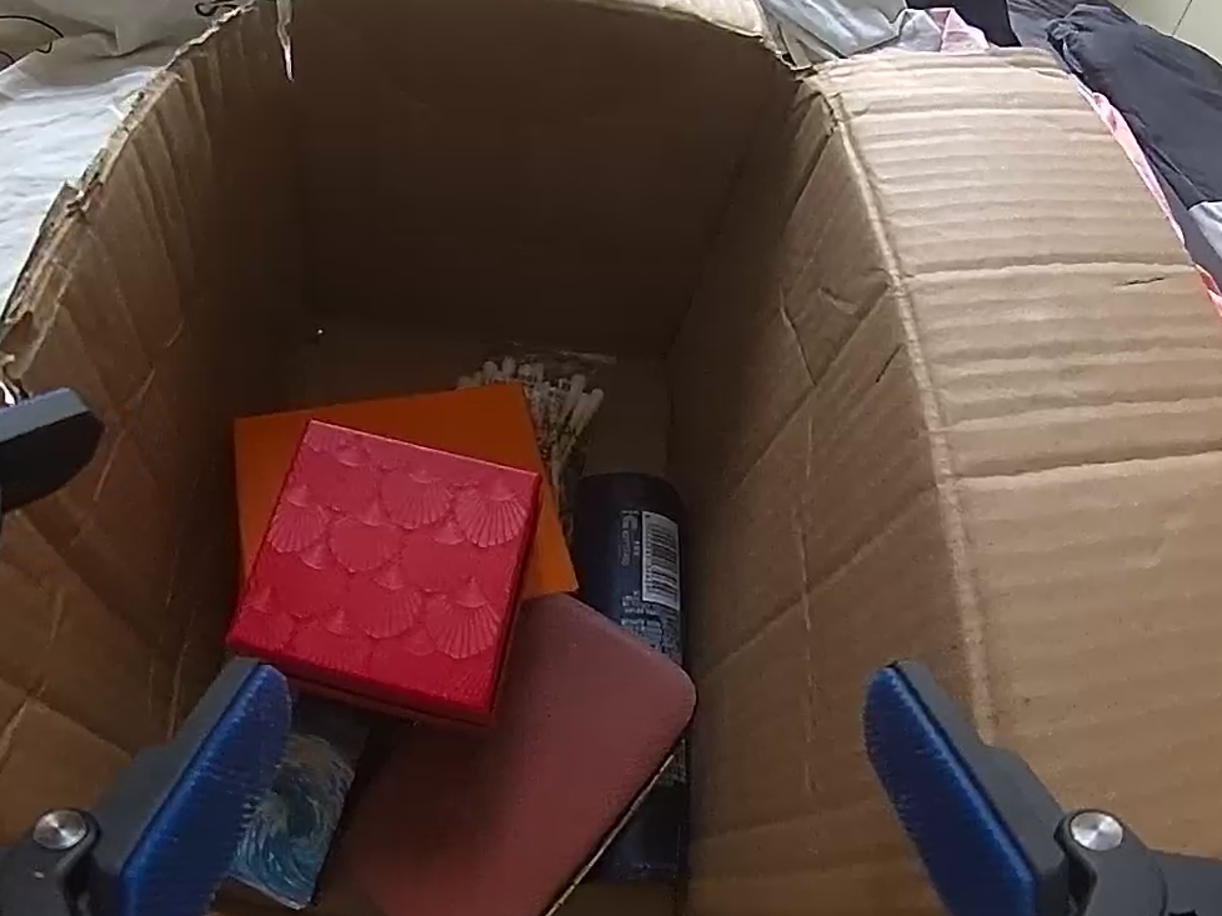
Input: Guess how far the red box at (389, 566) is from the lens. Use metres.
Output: 0.183 metres
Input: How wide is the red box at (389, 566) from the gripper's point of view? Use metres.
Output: 0.065 metres
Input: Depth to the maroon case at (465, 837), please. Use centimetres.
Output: 18.3 centimetres
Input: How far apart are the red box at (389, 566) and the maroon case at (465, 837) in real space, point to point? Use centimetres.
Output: 7.5 centimetres
